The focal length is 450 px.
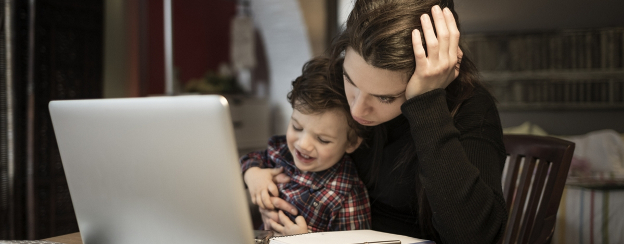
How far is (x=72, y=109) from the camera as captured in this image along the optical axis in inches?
26.3

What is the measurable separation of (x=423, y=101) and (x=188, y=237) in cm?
46

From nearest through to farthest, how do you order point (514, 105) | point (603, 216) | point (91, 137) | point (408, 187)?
1. point (91, 137)
2. point (408, 187)
3. point (603, 216)
4. point (514, 105)

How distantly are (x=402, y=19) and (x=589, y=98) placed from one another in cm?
257

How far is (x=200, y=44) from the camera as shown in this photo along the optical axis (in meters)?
4.14

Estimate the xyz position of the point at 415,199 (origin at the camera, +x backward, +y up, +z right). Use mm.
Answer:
(-1019, -174, 232)

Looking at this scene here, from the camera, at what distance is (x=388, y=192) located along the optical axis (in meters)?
1.05

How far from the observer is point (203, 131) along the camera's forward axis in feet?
1.73

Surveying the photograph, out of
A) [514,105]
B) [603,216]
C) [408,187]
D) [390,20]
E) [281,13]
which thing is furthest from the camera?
[281,13]

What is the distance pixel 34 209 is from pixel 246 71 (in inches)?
93.4

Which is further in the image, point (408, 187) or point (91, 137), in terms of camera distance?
point (408, 187)

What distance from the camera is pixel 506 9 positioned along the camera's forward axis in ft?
9.59

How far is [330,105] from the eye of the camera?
105cm

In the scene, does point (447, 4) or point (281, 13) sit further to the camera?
point (281, 13)

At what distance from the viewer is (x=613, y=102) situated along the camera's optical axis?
2785 mm

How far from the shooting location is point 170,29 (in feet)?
11.0

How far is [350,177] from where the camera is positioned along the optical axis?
43.6 inches

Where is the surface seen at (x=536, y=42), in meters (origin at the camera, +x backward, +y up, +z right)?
(-2.94, 0.51, 1.46)

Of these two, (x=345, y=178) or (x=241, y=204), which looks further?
(x=345, y=178)

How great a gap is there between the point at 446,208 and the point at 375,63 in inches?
11.3

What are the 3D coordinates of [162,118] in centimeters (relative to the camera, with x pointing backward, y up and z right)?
(-56, 0, -18)

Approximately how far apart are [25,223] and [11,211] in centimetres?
10

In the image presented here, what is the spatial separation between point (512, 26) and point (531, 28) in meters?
0.11
